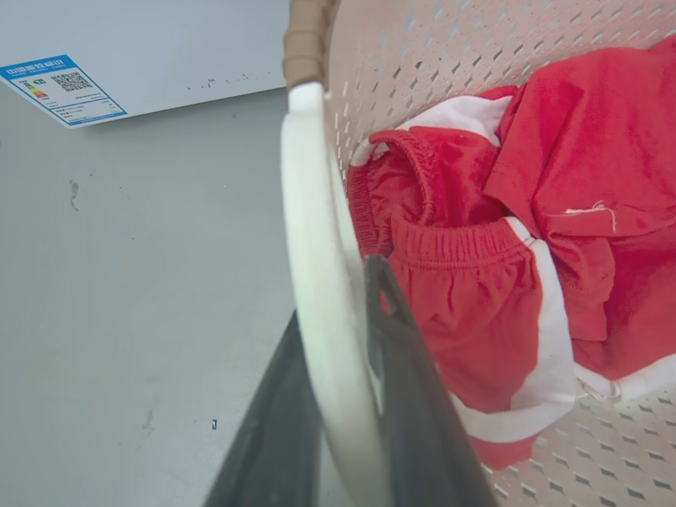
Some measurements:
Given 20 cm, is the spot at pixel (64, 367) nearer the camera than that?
no
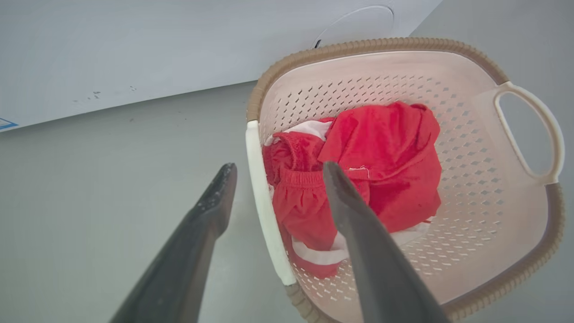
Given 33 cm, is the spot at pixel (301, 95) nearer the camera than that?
yes
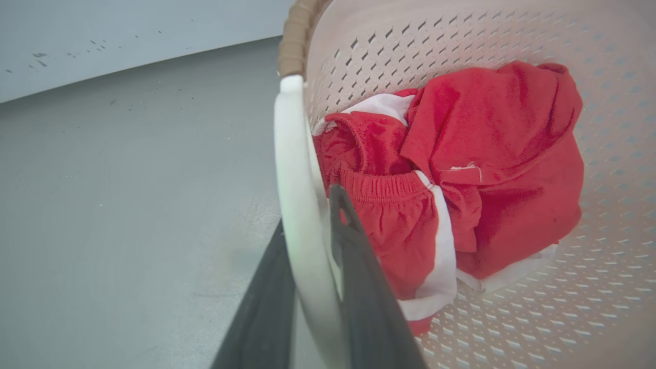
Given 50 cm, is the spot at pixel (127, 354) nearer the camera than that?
yes
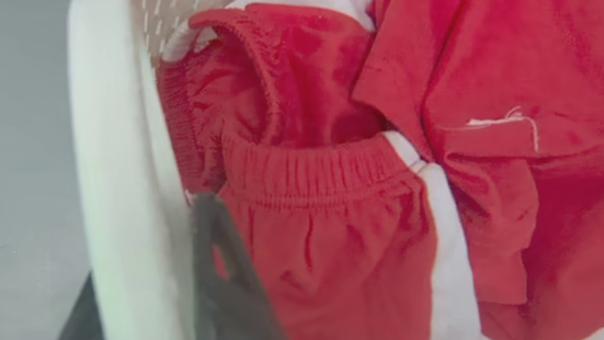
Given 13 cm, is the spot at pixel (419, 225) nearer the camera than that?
no
